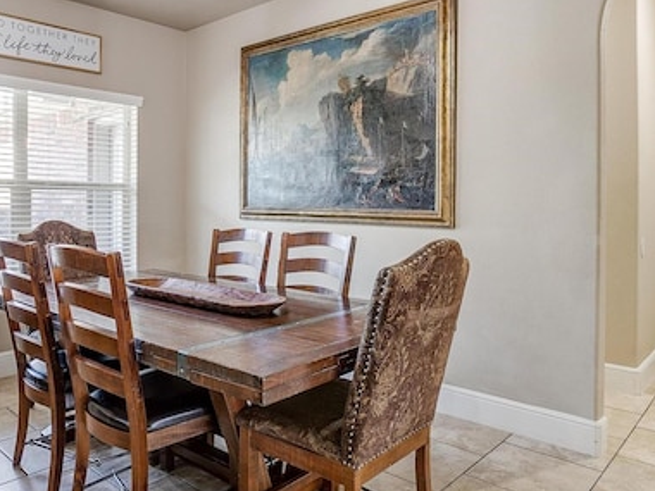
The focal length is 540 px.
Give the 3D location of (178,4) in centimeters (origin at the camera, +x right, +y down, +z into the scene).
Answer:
(-112, -181, 387)

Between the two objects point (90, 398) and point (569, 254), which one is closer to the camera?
point (90, 398)

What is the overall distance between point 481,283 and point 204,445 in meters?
1.68

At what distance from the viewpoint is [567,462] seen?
2657 millimetres

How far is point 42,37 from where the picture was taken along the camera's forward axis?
3587mm

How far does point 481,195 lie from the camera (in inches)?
119

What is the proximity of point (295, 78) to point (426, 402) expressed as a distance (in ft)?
8.59

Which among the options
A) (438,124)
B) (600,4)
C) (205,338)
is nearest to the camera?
(205,338)

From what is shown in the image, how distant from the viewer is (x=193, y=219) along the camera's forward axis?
4592mm

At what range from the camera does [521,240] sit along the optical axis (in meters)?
2.91

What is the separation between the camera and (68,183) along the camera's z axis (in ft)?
12.6

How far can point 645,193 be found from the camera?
378 cm

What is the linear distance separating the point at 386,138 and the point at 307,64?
87 centimetres

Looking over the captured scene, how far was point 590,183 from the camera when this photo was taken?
2.67 metres

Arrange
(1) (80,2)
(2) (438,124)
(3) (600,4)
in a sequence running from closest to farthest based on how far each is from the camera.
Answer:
1. (3) (600,4)
2. (2) (438,124)
3. (1) (80,2)

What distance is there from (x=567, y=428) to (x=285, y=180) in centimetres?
227

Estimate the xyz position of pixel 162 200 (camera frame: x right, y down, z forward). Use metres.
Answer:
(-1.41, -0.39, 4.49)

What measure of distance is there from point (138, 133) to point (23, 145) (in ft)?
3.03

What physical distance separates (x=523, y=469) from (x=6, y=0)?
411cm

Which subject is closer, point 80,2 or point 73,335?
point 73,335

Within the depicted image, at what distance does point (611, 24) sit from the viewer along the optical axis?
355 cm

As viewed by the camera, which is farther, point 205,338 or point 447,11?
point 447,11

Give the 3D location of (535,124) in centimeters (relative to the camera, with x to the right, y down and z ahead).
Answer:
(105, -62, 282)
